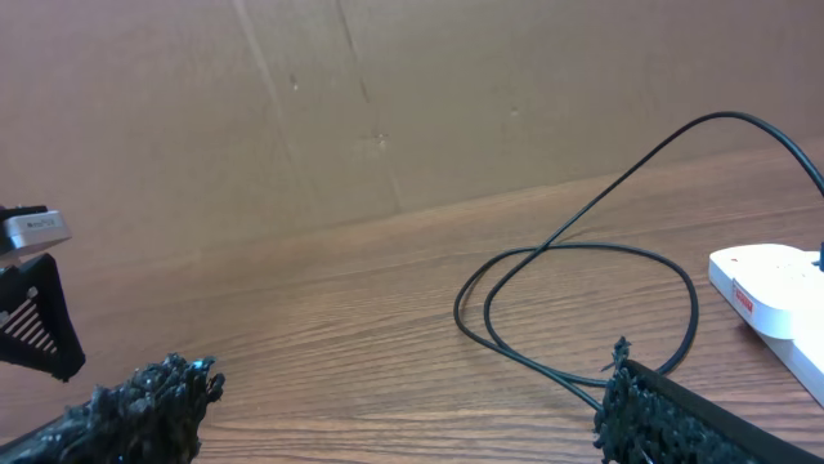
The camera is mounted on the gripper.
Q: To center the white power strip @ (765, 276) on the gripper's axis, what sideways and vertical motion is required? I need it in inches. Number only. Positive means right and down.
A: (9.7, 3.1)
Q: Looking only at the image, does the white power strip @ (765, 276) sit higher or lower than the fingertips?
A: higher
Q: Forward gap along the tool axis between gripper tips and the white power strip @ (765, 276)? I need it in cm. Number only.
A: 17.9
